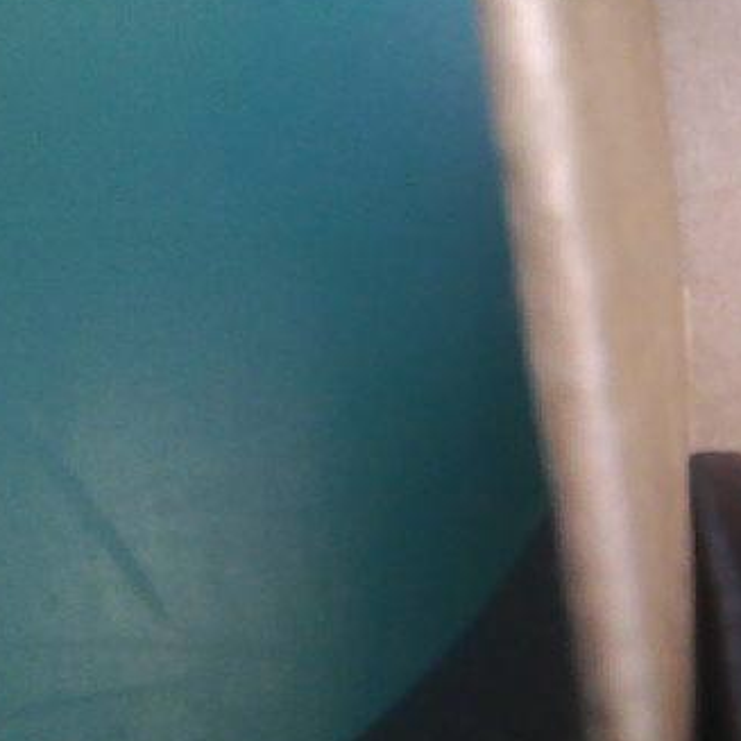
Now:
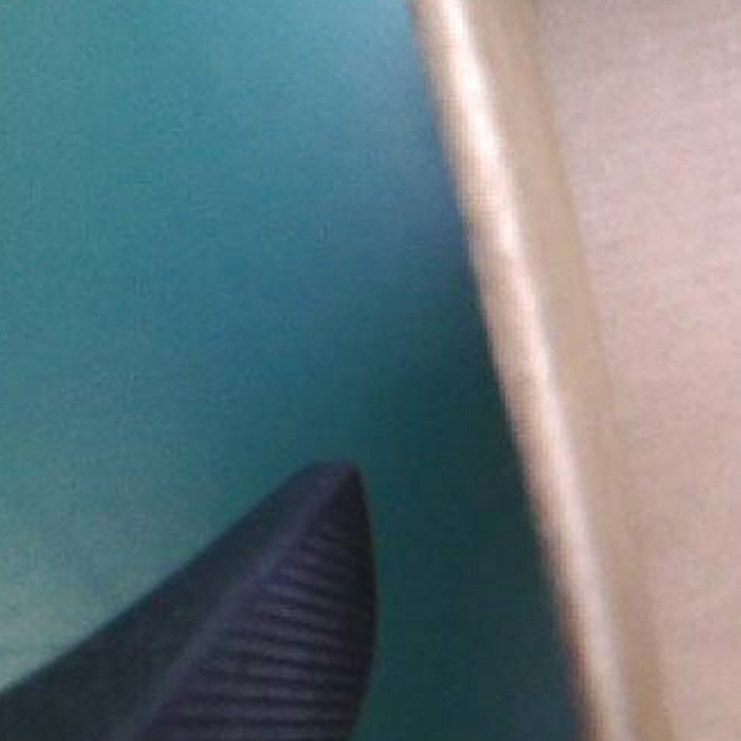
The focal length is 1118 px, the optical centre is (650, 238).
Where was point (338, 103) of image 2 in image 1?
[411, 58]
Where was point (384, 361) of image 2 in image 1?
[449, 356]
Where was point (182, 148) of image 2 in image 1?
[236, 102]
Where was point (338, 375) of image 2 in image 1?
[398, 368]
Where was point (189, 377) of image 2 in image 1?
[236, 359]
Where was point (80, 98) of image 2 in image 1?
[127, 41]
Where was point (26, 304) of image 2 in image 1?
[65, 268]
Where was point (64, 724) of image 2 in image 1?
on the gripper
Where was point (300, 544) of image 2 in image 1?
on the gripper
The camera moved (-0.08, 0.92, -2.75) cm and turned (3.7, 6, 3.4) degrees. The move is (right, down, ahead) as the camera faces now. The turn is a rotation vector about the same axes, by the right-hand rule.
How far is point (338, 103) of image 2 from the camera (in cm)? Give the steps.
Match in image 1: (411, 58)
Lens distortion: small
Without the rotation = (411, 58) rotated by (-3.7, -6, -3.4) degrees = (279, 146)
Shift in x = 279 − 338 = -59 px
Pixels from centre = 279 − 650 = -371 px
Depth = (focal length × move right − pixels from centre × move ahead) ÷ shift = (1118 × (-0.08) − (-371) × (-2.75)) ÷ (-59) = (-89.44 − 1020.25) ÷ (-59) = -1109.69 ÷ (-59) = 18.8 cm
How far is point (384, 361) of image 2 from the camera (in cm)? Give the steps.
Match in image 1: (449, 356)
Lens distortion: small
Without the rotation = (449, 356) rotated by (-3.7, -6, -3.4) degrees = (333, 449)
Shift in y = 449 − 361 = 88 px
Pixels from centre = 449 − 238 = 211 px
Depth = (focal length × move down − pixels from centre × move ahead) ÷ shift = (1118 × 0.92 − 211 × (-2.75)) ÷ 88 = (1028.56 − (-580.25)) ÷ 88 = 1608.81 ÷ 88 = 18.3 cm
